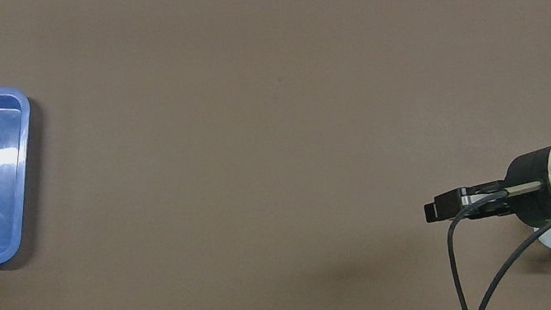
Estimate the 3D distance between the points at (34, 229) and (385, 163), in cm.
55.3
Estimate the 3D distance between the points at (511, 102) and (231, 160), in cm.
45.8
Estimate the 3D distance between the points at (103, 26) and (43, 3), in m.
0.10
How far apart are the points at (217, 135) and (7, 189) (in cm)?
33.1
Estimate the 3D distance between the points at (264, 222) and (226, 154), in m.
0.12
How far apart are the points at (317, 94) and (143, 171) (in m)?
0.30
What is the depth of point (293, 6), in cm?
93.1
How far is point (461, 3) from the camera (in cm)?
93.3
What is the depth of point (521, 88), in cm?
90.9
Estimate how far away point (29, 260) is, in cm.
85.4
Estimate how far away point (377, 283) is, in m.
0.86
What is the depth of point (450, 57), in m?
0.92
